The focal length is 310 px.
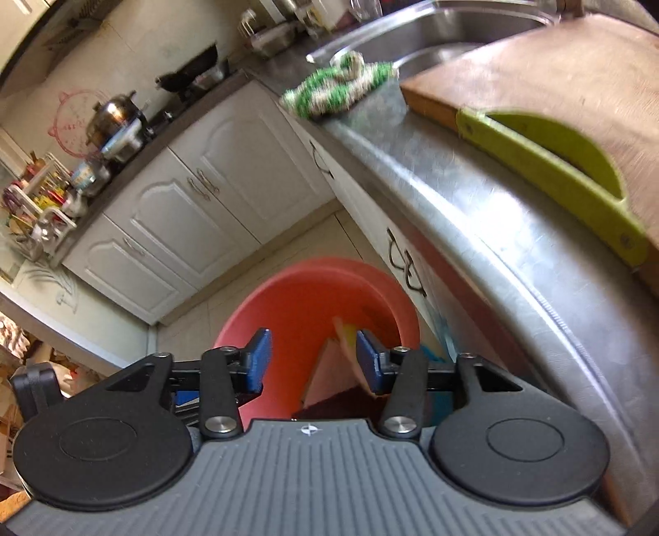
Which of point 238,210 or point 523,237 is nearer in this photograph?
point 523,237

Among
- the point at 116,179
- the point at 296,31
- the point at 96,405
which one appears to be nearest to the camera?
the point at 96,405

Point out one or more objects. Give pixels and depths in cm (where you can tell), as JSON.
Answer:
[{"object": "sink", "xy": [431, 38], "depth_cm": 44.2}, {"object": "steel counter", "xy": [473, 197]}, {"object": "green-and-white cloth", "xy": [337, 88], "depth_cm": 26.4}, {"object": "wooden cutting board", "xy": [556, 81]}]

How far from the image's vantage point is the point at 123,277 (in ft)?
3.973

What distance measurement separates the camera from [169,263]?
1249mm

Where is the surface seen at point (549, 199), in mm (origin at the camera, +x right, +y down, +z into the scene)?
(99, -29, 105)

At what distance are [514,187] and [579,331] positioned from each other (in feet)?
0.237

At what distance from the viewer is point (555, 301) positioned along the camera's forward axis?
0.084 meters

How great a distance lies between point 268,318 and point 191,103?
88.7 centimetres

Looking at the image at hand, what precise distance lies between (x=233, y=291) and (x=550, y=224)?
4.366 ft

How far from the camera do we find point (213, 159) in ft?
3.254

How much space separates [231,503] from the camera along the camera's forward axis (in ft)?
0.119

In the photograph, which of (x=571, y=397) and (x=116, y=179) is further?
(x=116, y=179)

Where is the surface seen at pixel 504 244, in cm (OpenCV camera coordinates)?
(7.3, -0.9, 10.7)

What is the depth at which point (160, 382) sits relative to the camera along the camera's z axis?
0.230 feet

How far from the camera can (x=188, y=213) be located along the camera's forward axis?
1.118 meters

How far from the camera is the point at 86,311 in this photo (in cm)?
112.7

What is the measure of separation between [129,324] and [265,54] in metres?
1.410
